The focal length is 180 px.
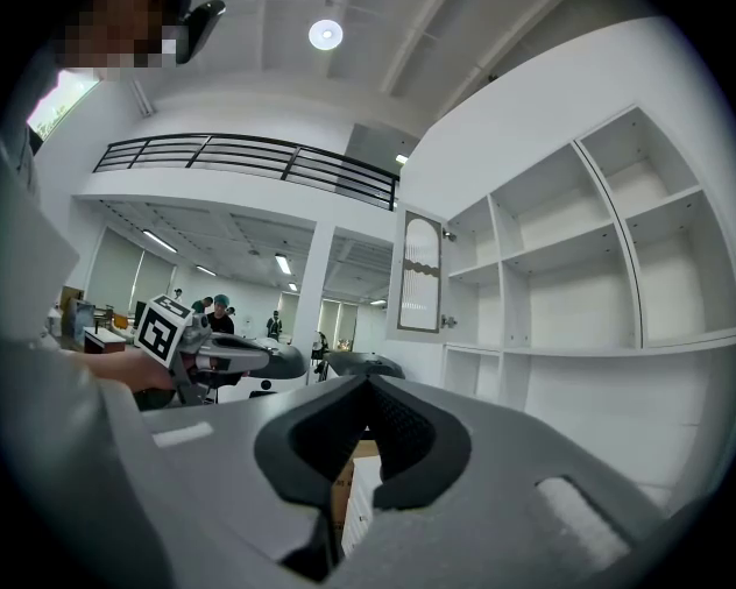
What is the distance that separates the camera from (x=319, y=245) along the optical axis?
1.75 metres

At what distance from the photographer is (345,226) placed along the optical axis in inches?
73.33

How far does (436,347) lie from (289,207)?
1919 millimetres

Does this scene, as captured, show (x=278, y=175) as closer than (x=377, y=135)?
Yes

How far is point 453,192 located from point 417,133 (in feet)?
9.16

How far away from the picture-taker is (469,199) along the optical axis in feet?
3.26

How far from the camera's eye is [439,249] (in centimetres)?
80.5

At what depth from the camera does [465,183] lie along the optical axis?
1.04 metres

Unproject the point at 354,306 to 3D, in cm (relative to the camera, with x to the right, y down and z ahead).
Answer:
(-44.1, 40.3, 577.4)

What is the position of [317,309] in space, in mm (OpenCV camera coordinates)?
(-491, 142, 1673)

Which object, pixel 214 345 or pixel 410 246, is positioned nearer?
pixel 214 345

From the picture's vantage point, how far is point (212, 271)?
4.53 m

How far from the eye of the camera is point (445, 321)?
0.75 meters

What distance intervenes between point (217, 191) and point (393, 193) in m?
2.25

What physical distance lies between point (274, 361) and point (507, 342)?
3.483 feet

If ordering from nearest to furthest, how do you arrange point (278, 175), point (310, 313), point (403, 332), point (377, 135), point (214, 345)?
point (214, 345)
point (403, 332)
point (310, 313)
point (278, 175)
point (377, 135)

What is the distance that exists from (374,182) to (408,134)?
6.226 ft

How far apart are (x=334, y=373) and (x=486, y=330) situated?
0.90 meters

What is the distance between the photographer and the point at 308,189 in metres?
1.77

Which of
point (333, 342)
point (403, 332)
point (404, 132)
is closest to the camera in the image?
point (403, 332)

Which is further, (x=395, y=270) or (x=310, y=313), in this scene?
(x=310, y=313)

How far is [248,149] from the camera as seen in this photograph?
1784mm

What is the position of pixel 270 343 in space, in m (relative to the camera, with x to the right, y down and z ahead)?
(-0.643, 0.329, 1.065)
